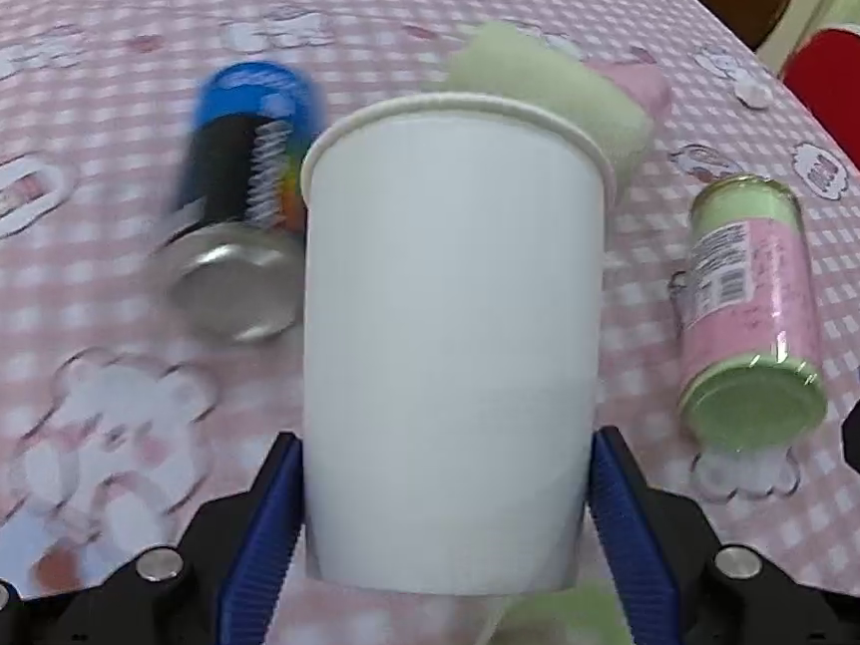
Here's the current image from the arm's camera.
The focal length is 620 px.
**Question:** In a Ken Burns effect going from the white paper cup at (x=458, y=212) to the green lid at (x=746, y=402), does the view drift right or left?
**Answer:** right

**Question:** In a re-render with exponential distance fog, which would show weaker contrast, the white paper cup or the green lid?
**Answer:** the green lid

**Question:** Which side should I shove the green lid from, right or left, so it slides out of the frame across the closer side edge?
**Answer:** left

